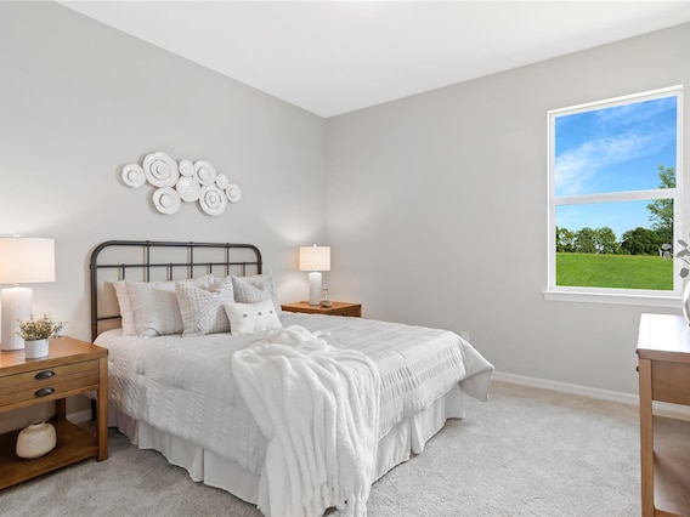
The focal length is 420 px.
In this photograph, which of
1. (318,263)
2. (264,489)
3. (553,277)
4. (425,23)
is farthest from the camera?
(318,263)

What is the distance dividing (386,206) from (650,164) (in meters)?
2.35

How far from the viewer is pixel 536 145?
11.7 ft

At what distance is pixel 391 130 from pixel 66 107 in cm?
287

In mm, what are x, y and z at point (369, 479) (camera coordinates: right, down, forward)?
(108, 943, 1773)

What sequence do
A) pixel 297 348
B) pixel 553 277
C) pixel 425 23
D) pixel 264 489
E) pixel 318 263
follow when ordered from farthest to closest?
pixel 318 263, pixel 553 277, pixel 425 23, pixel 297 348, pixel 264 489

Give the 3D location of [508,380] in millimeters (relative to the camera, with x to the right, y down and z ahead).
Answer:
(1477, 1102, 3716)

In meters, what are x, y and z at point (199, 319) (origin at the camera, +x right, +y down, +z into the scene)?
(-0.98, 0.41, 2.86)

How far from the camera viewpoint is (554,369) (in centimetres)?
349

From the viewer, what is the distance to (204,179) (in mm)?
3663

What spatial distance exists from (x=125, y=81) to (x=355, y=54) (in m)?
1.78

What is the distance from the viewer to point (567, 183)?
11.6 feet

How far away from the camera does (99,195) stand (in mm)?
3064

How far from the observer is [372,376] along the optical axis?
2.01 meters

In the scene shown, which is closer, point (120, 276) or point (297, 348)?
point (297, 348)

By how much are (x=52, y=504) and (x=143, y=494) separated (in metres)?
0.39

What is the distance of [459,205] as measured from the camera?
399 centimetres

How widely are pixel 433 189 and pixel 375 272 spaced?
1.09 meters

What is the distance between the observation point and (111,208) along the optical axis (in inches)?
123

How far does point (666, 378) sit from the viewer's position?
1.33 meters

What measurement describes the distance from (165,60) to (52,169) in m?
1.27

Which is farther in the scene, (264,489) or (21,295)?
(21,295)

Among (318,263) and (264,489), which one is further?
(318,263)
